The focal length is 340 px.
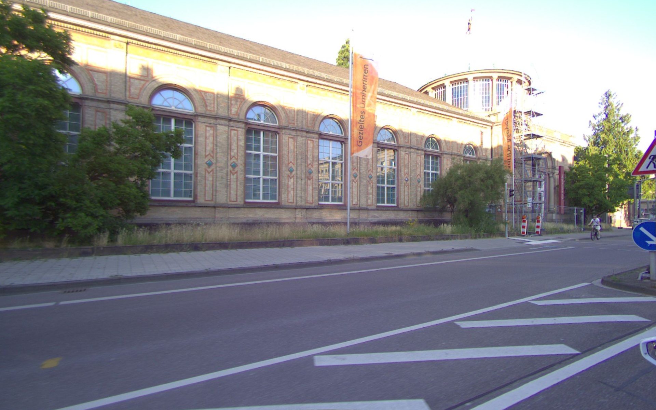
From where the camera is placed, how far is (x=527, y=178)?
32.4m

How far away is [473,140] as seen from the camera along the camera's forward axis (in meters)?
30.8

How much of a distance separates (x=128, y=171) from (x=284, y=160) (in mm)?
9934

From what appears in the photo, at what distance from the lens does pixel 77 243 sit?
1087cm

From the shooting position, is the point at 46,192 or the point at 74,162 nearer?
the point at 46,192

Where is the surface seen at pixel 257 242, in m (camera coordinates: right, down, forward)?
(-3.01, 1.38, 13.75)

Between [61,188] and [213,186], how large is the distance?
8.25 meters

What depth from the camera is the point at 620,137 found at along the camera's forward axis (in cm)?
5028

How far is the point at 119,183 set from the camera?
11631 millimetres

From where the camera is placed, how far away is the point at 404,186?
85.9ft

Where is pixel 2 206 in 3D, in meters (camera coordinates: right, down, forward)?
(-10.16, -0.03, 10.41)

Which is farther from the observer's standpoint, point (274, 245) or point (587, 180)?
point (587, 180)

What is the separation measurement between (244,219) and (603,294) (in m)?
16.5

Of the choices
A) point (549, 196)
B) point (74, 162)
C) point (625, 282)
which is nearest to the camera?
point (625, 282)

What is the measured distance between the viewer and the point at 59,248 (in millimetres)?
10414

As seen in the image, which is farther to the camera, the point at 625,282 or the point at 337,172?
the point at 337,172

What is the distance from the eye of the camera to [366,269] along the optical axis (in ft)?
31.0

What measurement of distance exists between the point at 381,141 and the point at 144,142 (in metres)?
16.8

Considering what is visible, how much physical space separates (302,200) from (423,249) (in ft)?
31.0

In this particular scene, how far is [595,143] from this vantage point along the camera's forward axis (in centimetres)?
5224

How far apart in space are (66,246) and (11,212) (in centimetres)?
163

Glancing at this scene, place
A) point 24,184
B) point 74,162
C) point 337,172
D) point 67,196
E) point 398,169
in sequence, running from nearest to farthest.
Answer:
point 24,184
point 67,196
point 74,162
point 337,172
point 398,169

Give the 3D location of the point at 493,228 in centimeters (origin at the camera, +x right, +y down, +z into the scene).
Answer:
(1065, 129, 2204)
